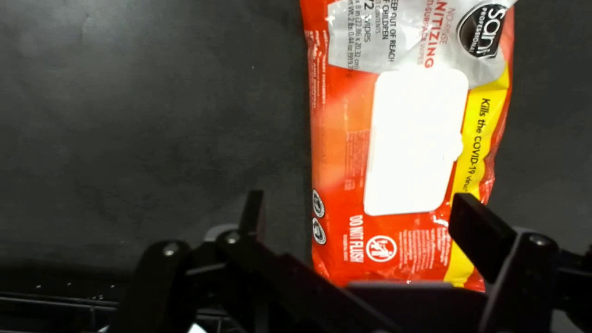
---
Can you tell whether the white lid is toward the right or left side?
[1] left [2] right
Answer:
2
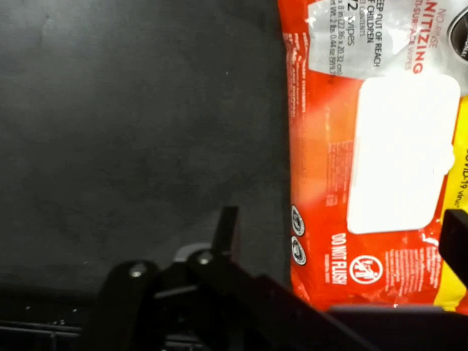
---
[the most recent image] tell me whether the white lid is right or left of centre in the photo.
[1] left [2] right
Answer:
2
